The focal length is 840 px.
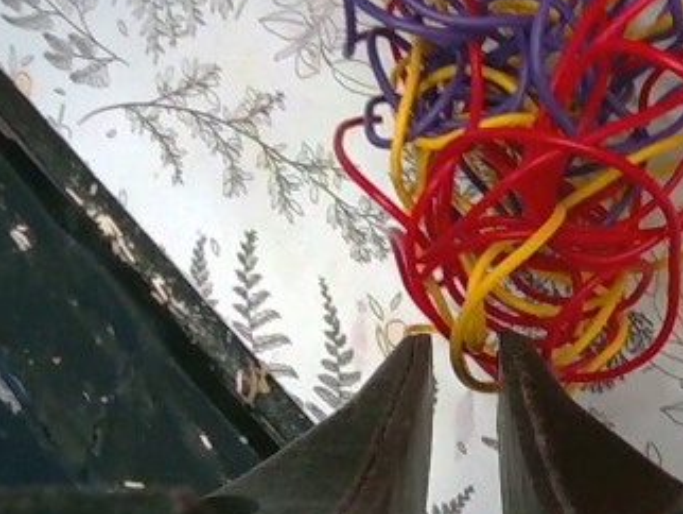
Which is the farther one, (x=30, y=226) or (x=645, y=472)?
(x=30, y=226)

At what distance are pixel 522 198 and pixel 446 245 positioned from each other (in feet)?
0.053

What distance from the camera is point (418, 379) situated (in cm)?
11.9

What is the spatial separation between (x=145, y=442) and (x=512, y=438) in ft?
0.684

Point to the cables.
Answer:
[567,132]

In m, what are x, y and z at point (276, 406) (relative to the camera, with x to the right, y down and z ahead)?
(-0.019, 0.046, 0.262)

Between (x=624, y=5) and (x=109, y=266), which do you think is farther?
(x=109, y=266)

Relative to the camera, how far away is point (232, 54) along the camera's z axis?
0.818ft

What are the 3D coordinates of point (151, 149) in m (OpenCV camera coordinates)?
(-0.058, -0.033, 0.271)

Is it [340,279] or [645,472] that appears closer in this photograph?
[645,472]

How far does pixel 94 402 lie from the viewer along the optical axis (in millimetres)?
298

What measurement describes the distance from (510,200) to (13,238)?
0.229 m

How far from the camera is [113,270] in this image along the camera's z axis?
29.5 cm

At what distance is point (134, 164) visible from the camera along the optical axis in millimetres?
276

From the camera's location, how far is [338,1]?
0.741 feet

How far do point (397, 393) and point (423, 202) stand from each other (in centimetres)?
4.8

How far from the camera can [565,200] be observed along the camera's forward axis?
14.0cm

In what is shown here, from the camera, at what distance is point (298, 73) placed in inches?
9.24
